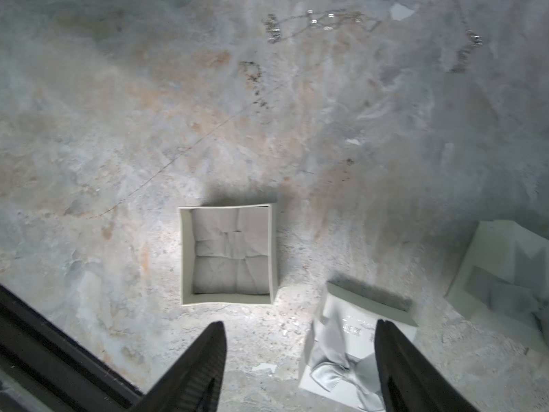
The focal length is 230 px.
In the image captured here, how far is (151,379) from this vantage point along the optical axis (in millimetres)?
224

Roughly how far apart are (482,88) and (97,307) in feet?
1.281

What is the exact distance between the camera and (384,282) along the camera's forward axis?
0.196m

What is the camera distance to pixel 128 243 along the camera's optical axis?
0.740 ft

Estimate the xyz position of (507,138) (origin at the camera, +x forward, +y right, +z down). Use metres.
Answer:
(0.182, 0.203, -0.055)

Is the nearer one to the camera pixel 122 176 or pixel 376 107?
pixel 376 107

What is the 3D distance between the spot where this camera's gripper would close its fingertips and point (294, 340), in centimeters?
12.9

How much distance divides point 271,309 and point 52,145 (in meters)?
0.247

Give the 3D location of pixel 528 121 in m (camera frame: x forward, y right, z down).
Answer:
(0.179, 0.221, -0.068)

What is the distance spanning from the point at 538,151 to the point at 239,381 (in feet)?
1.063

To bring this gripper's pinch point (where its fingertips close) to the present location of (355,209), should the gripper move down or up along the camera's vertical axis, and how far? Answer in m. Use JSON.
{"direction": "up", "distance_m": 0.047}

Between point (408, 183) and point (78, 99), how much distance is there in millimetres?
309

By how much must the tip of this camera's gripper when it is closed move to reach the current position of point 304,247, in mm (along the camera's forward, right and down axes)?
(110, 18, -16)

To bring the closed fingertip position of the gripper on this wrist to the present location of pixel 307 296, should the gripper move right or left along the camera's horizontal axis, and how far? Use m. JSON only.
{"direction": "right", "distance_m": 0.021}

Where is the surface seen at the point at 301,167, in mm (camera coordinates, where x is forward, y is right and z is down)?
(204, 25, -32)

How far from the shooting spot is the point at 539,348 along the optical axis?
146 mm

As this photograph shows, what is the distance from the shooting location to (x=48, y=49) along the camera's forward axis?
23.3 centimetres

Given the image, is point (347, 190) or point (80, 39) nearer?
point (347, 190)

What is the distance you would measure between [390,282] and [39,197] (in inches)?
12.95

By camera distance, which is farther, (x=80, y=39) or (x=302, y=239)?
(x=80, y=39)

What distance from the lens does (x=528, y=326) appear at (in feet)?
0.477

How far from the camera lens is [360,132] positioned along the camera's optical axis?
198 millimetres

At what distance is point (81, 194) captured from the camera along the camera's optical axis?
0.231 metres

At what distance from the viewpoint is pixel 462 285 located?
0.567 feet

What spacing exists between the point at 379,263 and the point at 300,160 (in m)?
0.110
